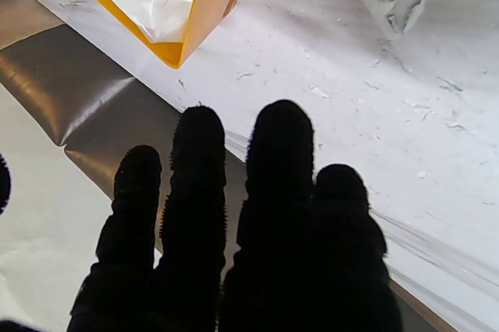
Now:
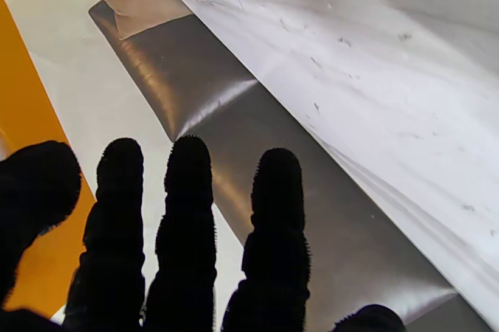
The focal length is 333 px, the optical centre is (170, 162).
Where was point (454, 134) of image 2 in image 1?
[269, 57]
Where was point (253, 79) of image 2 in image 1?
[130, 77]
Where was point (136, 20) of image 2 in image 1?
[6, 34]
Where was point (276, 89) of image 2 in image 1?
[151, 81]
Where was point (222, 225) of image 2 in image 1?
hidden
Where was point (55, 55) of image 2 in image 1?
out of view
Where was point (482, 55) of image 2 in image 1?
out of view
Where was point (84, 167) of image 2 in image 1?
out of view
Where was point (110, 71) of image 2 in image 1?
out of view
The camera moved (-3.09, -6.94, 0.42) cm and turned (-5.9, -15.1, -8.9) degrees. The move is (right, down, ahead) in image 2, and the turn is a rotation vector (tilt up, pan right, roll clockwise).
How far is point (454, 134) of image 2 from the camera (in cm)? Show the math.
Same point in image 1: (269, 57)
Lens distortion: small
With the camera's turn undone = (269, 57) rotated by (5.9, 15.1, 8.9) degrees = (404, 28)
Parallax in y = 28 - 134 = -106 px
Pixels from centre = 28 - 162 = -134 px
Depth = (focal length * move down - pixels from centre * move ahead) / parallax = (333 * (-6.94) - (-134) * 0.42) / (-106) = (-2311.02 - (-56.28)) / (-106) = -2254.74 / (-106) = 21.3 cm
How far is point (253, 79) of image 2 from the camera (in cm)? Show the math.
Same point in image 1: (130, 77)
Lens distortion: small
With the camera's turn undone = (130, 77) rotated by (5.9, 15.1, 8.9) degrees = (235, 40)
Parallax in y = 40 - 79 = -39 px
Pixels from centre = 40 - 162 = -122 px
Depth = (focal length * move down - pixels from centre * move ahead) / parallax = (333 * (-6.94) - (-122) * 0.42) / (-39) = (-2311.02 - (-51.24)) / (-39) = -2259.78 / (-39) = 57.9 cm
